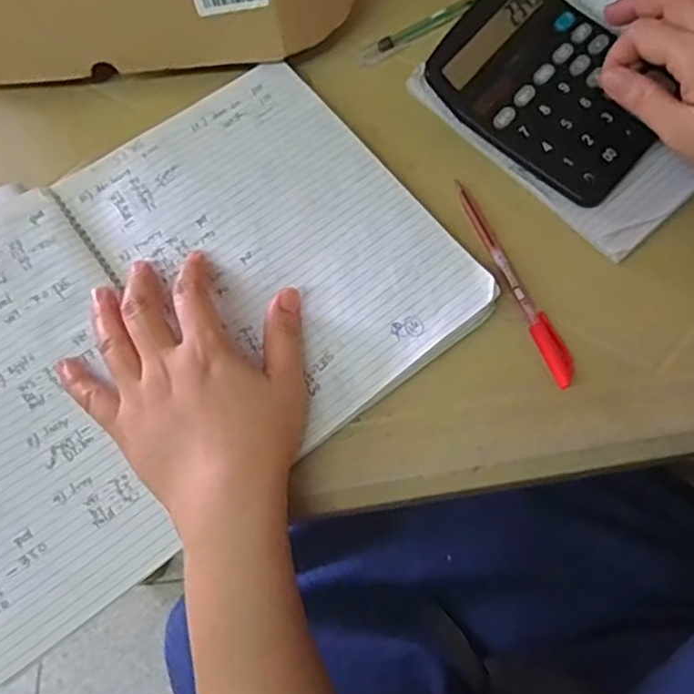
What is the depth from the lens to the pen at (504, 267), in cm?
41.2
